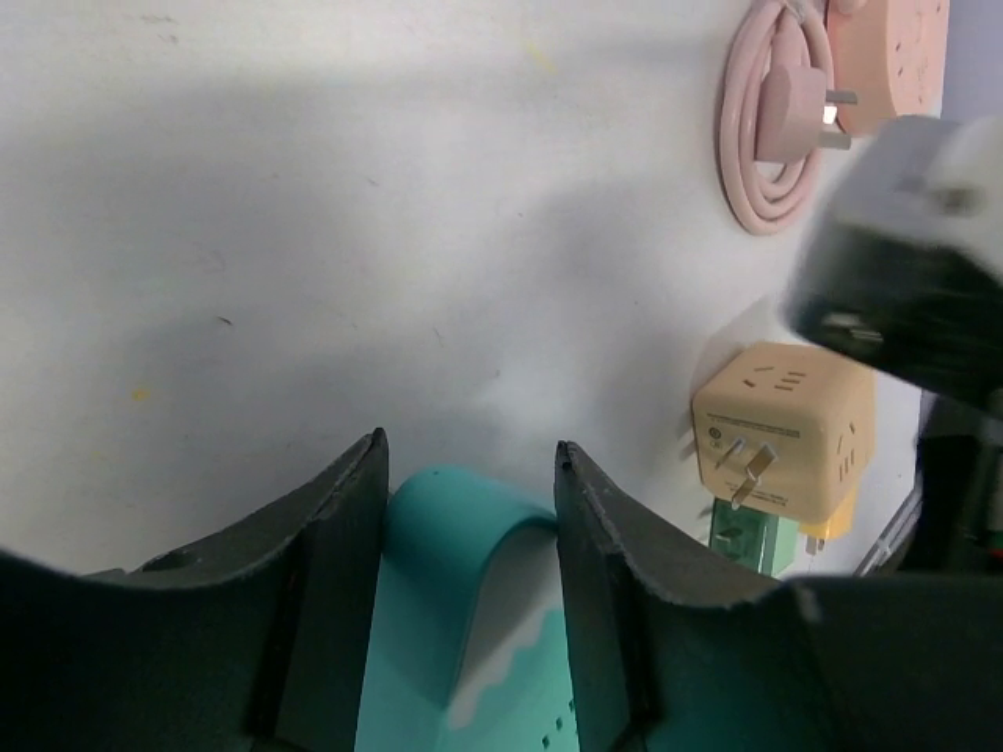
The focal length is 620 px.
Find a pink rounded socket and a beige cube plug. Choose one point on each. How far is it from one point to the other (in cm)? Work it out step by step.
Pink rounded socket: pixel (889, 46), depth ≈ 29.4 cm
Beige cube plug: pixel (785, 419), depth ≈ 23.7 cm
Difference across the image ≈ 19.3 cm
Depth difference = 29.4 - 23.7 = 5.7 cm
Total distance = sqrt(difference across the image^2 + depth difference^2) = sqrt(19.3^2 + 5.7^2) = 20.1 cm
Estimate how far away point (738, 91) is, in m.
0.242
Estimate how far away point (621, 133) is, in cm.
21.2
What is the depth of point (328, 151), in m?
0.142
